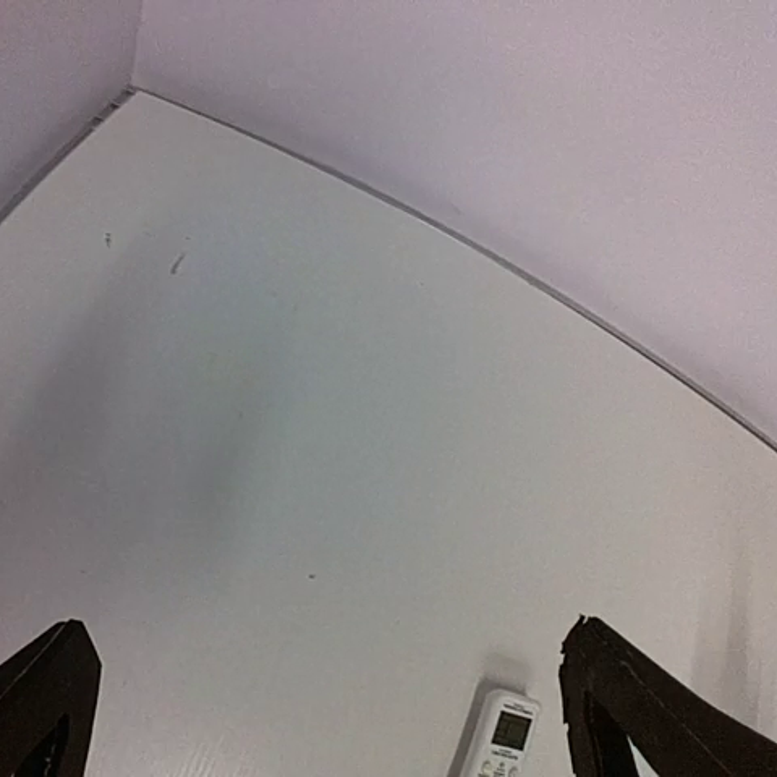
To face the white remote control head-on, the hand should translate 5 inches right and 11 inches down.
